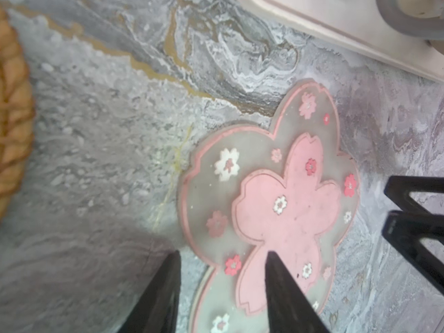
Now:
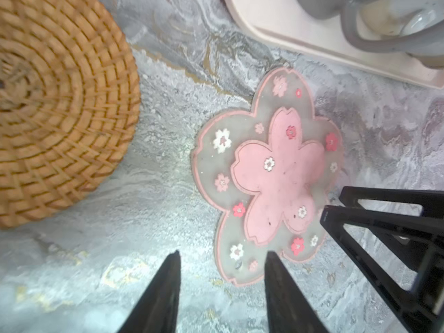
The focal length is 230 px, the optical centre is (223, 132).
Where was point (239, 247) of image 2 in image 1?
[224, 319]
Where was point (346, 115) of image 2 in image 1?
[360, 119]
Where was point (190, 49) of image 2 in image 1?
[139, 20]
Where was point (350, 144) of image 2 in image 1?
[362, 155]
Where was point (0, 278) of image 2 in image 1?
out of view
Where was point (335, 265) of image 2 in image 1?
[338, 302]
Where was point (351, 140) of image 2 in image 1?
[363, 151]
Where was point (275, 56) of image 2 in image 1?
[277, 40]
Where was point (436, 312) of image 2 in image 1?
out of view
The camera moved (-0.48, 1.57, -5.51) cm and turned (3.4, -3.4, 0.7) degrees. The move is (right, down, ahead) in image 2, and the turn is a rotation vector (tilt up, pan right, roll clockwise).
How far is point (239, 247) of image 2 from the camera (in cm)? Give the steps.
Same point in image 1: (224, 319)
Lens distortion: small, but non-square pixels can throw off triangulation
Depth by eye ≈ 16.5 cm
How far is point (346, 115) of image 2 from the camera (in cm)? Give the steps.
Same point in image 1: (360, 119)
Lens distortion: small
With the camera's turn undone = (360, 119) rotated by (-3.4, 3.4, -0.7) degrees = (379, 131)
Disparity in x = 379 - 346 = 33 px
Pixels from centre = 379 - 223 = 156 px
Depth = (focal length · move right - pixels from centre · move ahead) / disparity = (230 · (-0.48) - 156 · (-5.51)) / 33 = (-110.4 - (-859.56)) / 33 = 749.16 / 33 = 22.7 cm
